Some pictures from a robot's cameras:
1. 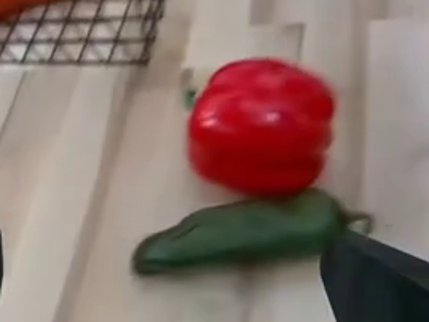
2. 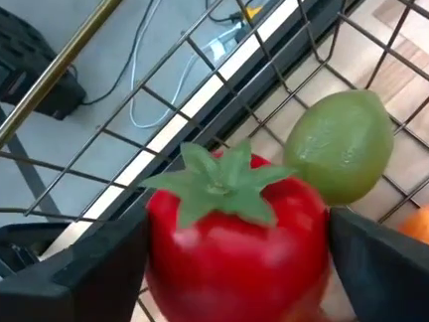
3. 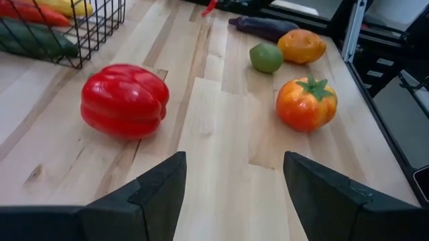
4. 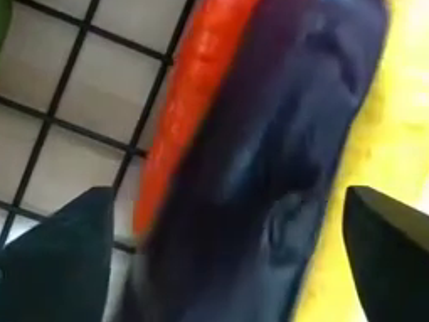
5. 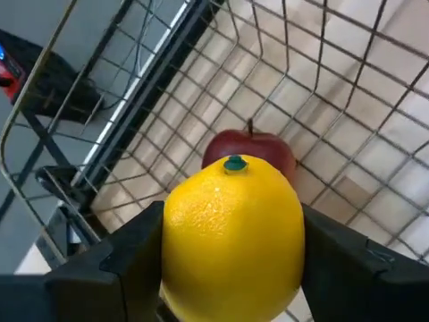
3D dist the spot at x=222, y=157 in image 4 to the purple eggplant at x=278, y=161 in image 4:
12 millimetres
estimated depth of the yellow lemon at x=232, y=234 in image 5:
81 millimetres
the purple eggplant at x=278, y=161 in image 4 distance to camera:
115 millimetres
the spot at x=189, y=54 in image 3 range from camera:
389 millimetres
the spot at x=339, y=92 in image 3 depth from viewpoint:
408 millimetres
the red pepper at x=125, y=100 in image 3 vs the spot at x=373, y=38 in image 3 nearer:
the red pepper at x=125, y=100 in image 3
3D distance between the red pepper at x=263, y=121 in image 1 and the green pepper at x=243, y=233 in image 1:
63 millimetres
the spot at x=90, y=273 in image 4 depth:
81 millimetres
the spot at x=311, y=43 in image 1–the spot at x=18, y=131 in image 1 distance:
238 millimetres
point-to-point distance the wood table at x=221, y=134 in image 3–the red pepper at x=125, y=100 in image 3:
128 millimetres
